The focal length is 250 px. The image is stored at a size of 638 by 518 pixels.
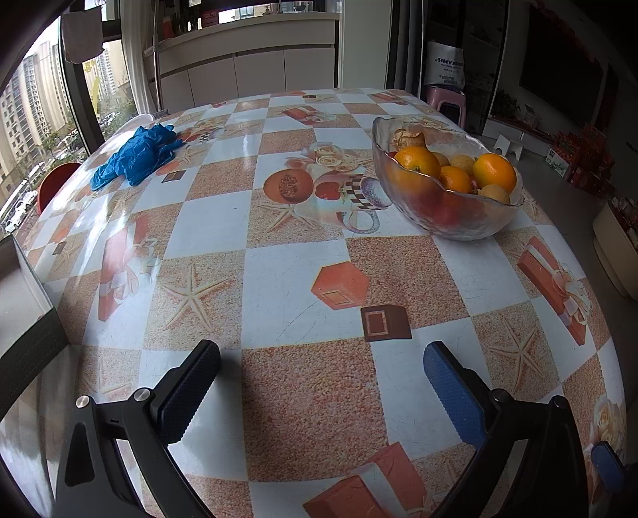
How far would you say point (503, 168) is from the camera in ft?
0.44

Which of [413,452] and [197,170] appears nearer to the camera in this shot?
[413,452]

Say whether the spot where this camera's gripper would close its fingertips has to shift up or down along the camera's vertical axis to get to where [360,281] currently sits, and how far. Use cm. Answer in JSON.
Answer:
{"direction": "up", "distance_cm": 3.0}

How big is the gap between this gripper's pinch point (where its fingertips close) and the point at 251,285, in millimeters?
49

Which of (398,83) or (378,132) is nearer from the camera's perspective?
(378,132)

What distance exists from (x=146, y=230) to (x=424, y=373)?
0.22 m

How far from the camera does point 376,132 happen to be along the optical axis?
156mm

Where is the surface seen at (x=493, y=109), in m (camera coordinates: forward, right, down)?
(1.422, 1.524, -1.449)

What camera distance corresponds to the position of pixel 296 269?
143 mm

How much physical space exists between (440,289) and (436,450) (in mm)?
91

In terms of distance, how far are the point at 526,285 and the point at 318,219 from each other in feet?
0.54

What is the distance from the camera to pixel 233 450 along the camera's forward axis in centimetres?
8.3

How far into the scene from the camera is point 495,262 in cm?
14.7

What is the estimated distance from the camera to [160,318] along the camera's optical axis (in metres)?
0.12

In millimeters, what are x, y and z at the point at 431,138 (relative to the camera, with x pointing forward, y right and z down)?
(177, 96, -118)

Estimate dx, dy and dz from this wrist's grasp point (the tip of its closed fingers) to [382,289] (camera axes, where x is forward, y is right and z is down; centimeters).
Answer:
(0.4, 3.4, -2.5)

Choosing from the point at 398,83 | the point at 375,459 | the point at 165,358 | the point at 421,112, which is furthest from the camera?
the point at 398,83

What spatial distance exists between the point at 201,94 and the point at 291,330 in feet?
5.25

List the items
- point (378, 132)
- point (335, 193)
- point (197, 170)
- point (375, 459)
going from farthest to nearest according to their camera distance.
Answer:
point (197, 170), point (335, 193), point (378, 132), point (375, 459)

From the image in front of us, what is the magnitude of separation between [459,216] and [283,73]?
1.47m

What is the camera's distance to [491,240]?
16.1 centimetres

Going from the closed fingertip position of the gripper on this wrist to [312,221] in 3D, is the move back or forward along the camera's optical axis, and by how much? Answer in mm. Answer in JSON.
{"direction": "forward", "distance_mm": 36}

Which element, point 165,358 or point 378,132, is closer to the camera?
point 165,358

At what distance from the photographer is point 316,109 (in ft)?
1.06

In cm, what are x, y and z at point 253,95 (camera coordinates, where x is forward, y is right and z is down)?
(114.3, -40.2, -105.1)

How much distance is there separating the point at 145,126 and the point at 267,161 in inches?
16.18

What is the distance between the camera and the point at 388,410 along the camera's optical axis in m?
0.10
